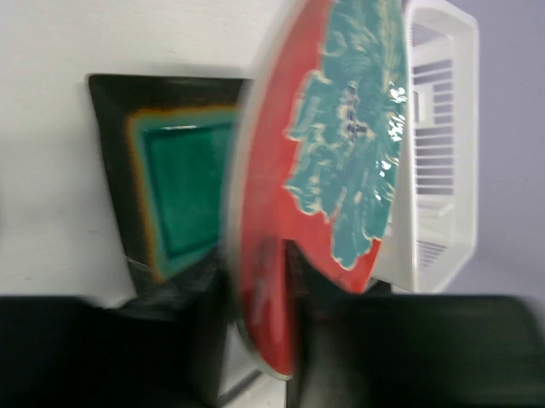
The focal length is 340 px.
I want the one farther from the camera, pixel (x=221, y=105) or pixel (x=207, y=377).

Pixel (x=221, y=105) is the more distant one.

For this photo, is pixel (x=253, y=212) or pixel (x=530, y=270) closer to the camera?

Pixel (x=253, y=212) is nearer the lens.

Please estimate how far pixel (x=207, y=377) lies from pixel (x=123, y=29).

About 30.5 cm, straight-line.

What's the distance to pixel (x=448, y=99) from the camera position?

Maybe 61.9 cm.

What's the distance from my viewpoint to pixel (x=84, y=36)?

Pixel (x=84, y=36) sits about 26.8 cm away.

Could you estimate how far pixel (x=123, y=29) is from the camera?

Around 28.9 cm.

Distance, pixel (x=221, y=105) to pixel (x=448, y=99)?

Around 48.3 cm.

